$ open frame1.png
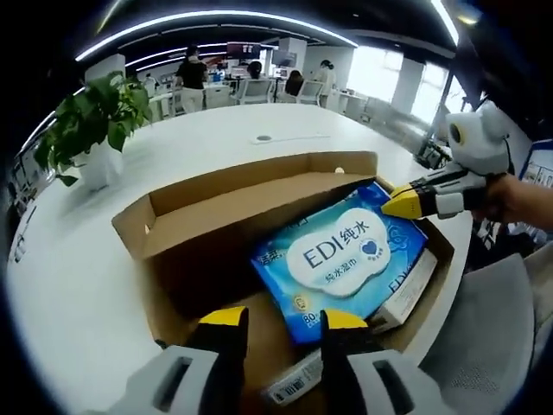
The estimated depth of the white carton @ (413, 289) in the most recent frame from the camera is 14.0 centimetres.
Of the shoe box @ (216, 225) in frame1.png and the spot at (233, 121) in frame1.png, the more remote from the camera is the spot at (233, 121) in frame1.png.
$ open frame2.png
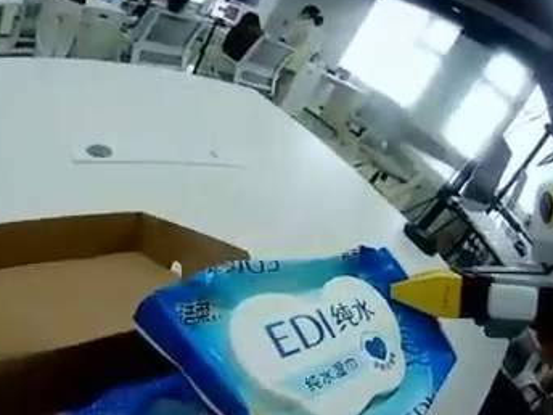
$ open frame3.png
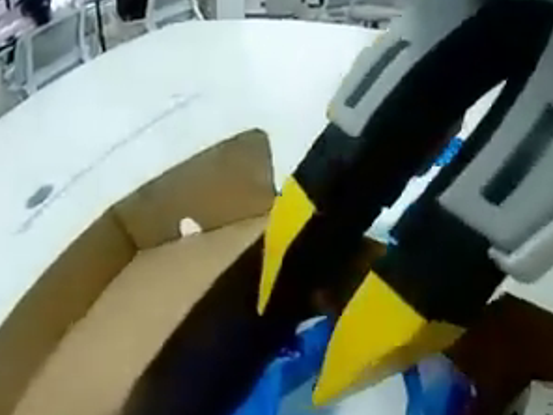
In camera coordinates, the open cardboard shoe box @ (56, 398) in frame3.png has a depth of 14.6 centimetres.
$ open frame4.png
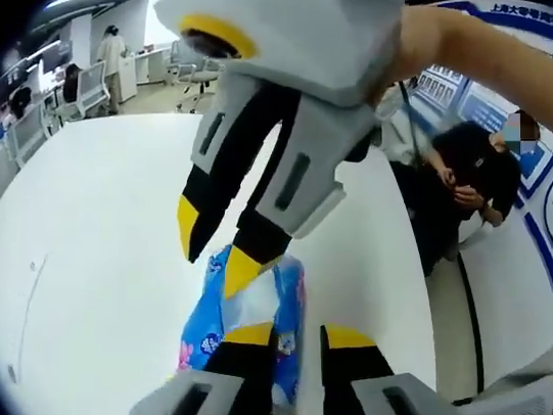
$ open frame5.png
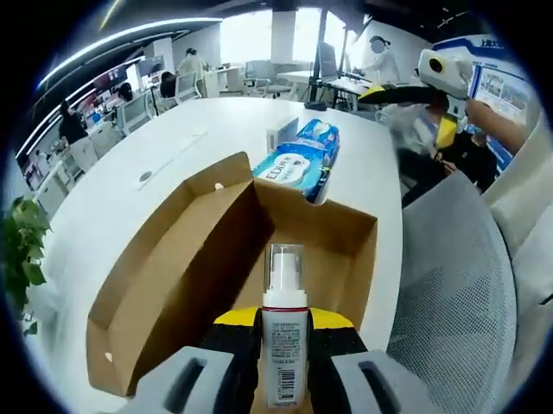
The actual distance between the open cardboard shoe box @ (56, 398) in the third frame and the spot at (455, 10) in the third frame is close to 20.8 centimetres.
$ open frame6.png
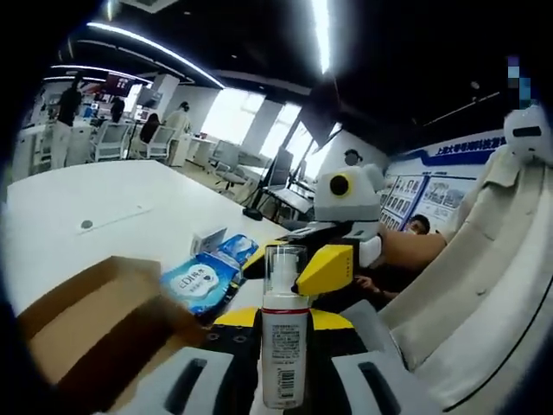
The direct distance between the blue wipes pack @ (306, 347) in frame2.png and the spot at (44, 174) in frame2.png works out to 39.5 centimetres.
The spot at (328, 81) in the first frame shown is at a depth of 245.9 centimetres.
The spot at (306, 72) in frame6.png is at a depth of 247.8 centimetres.
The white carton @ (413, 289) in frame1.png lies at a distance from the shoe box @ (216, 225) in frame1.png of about 19.5 centimetres.
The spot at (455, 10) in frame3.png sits 9.5 centimetres from the camera.
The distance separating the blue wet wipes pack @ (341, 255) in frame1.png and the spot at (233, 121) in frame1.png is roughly 65.6 centimetres.
